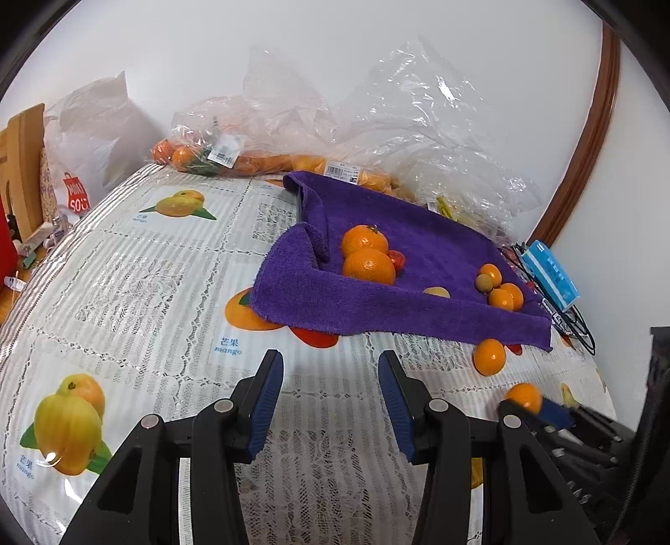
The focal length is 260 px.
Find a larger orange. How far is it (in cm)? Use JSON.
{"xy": [359, 237], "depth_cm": 22.1}
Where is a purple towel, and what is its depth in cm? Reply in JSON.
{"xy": [301, 288], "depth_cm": 16.6}
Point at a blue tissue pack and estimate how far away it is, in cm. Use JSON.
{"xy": [538, 258], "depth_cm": 40.9}
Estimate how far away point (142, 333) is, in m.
0.129
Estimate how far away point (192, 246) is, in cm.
19.8
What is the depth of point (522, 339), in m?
0.249
